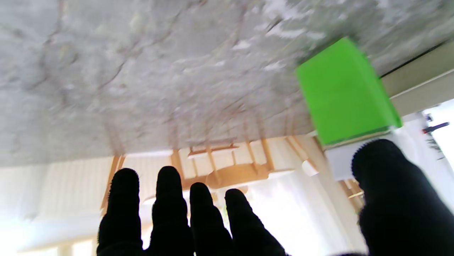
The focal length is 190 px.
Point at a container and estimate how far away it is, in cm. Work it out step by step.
Position in the image: (345, 92)
Edges: (327, 47), (363, 138)
Apparent size = √((363 − 327)² + (138 − 47)²) = 98 px
True size ≈ 9.4 cm
Depth = focal length × true size ÷ apparent size = 190 × 9.4 ÷ 98 = 18.2 cm
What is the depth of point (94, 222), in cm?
38.2
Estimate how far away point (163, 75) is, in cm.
20.3
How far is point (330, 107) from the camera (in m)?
0.191
